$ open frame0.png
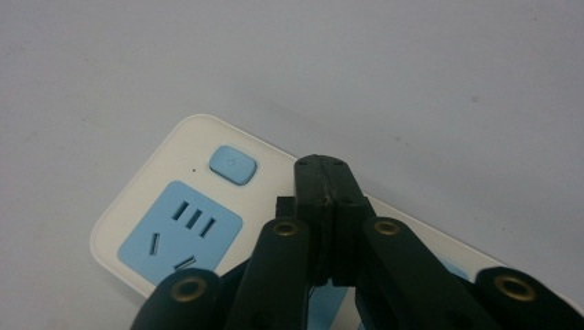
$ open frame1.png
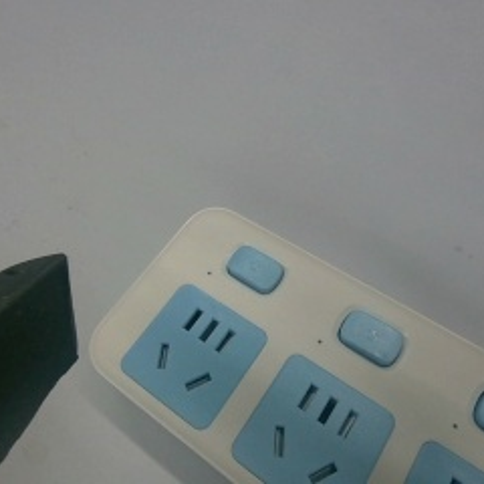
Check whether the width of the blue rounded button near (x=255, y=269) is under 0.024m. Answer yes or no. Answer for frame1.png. yes
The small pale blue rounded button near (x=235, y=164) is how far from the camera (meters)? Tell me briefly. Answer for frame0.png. About 0.116m.
